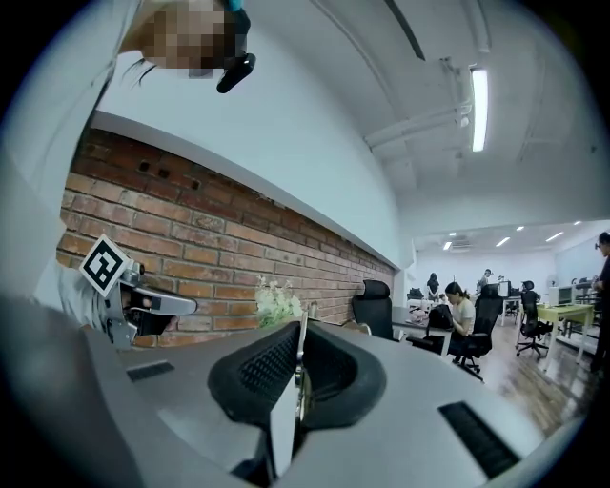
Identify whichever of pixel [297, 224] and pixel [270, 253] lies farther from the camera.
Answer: Pixel [297, 224] is further.
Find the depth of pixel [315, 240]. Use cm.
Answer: I'd estimate 83 cm.
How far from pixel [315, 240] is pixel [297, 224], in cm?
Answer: It comes to 15 cm.
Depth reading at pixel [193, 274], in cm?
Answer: Roughly 39 cm.
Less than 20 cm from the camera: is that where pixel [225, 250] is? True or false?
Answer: False.
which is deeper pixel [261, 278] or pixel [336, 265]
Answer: Pixel [336, 265] lies farther out.
